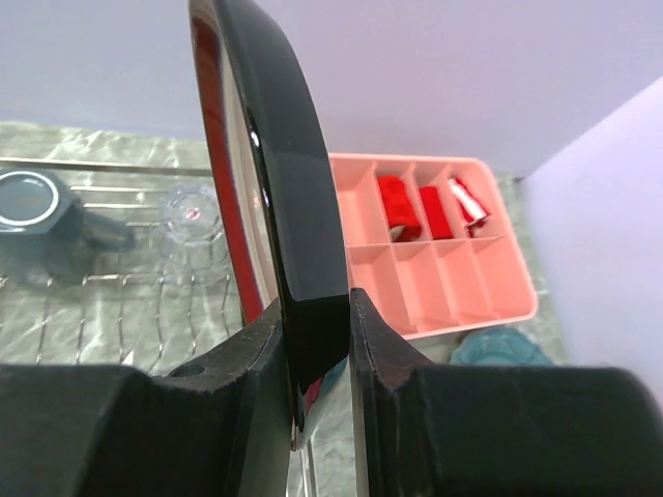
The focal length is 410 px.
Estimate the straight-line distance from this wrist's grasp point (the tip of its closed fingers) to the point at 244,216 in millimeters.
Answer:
105

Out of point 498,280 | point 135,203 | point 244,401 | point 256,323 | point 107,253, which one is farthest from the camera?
point 498,280

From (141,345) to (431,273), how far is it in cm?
35.3

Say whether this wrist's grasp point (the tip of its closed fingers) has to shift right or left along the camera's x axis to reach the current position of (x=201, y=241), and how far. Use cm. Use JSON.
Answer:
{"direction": "left", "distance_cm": 12.3}

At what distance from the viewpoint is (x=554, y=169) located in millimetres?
688

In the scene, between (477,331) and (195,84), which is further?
(477,331)

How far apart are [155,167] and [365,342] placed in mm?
497

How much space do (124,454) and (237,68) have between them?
0.096 m

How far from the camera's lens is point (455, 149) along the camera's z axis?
641 millimetres

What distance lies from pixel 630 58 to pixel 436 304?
39.2 cm

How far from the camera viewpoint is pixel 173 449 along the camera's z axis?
0.162 feet

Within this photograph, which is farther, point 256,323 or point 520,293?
point 520,293

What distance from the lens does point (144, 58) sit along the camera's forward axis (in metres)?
0.423

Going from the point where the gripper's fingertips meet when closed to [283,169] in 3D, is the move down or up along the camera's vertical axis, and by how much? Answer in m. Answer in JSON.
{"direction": "up", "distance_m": 0.038}

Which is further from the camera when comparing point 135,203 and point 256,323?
point 135,203

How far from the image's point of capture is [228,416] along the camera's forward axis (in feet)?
0.200

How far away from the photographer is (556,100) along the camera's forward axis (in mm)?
560

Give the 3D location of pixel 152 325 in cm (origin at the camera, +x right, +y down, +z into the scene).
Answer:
(-20.2, 8.6, 43.9)

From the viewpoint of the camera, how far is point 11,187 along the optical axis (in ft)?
1.032

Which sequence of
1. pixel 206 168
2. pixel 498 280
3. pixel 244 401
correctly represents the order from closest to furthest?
pixel 244 401, pixel 206 168, pixel 498 280

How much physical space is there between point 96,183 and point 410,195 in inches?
15.44

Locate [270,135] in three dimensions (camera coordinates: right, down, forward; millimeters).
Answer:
(-18, -28, 104)

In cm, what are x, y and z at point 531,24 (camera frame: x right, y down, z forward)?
(21.0, -24.3, 44.1)

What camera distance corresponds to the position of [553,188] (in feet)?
2.260

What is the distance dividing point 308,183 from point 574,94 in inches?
23.06

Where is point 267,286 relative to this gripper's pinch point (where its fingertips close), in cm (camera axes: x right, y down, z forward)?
(-3.4, 0.4, 7.4)

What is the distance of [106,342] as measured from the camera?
41.8 cm
